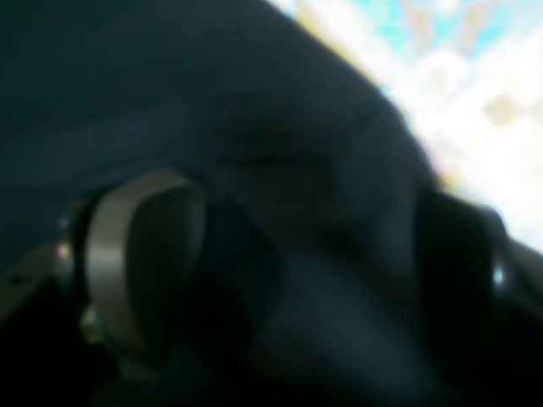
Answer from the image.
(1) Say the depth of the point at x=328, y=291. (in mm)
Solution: 105 millimetres
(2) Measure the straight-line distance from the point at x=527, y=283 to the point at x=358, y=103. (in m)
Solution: 0.062 metres
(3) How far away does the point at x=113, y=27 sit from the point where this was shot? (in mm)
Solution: 136 millimetres
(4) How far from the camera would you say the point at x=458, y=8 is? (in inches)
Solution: 5.1 inches
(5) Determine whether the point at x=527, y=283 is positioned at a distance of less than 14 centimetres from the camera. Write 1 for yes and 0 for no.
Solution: 1
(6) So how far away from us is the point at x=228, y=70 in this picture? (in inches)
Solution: 4.9 inches
